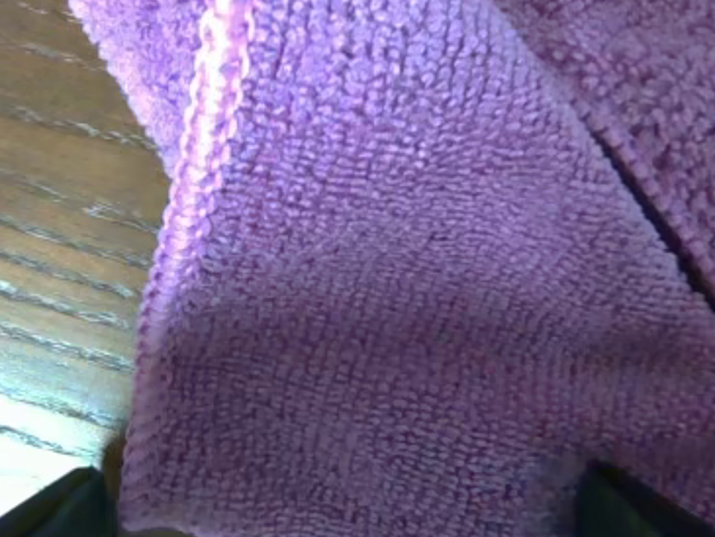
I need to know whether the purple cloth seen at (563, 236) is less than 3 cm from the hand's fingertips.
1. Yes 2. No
2

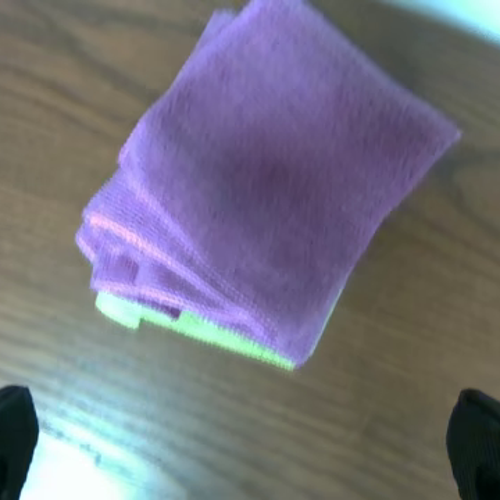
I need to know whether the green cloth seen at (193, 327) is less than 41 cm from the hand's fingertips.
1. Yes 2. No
1

